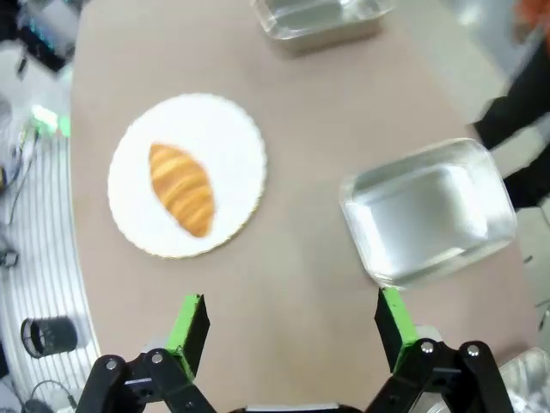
Q: How far back from the lens is the point at <437, 32>?
[A] 77 cm [B] 144 cm
A: B
Q: What distance separates the point at <334, 252> from the point at <93, 312>?
[A] 35 cm [B] 89 cm [C] 56 cm
A: A
Q: Distance from the point at <137, 194> to the bread at <181, 188>?
[A] 9 cm [B] 2 cm [C] 20 cm [D] 4 cm
A: A
Q: Depth to the point at <496, 314>, please.
[A] 31 cm [B] 51 cm
A: A
Q: how far away is the point at <290, 57> from the camera in this shot
[A] 65 cm [B] 42 cm
A: B
Q: Let me check the distance from the point at <496, 314> to the point at <437, 32>.
[A] 178 cm [B] 40 cm [C] 85 cm
A: A
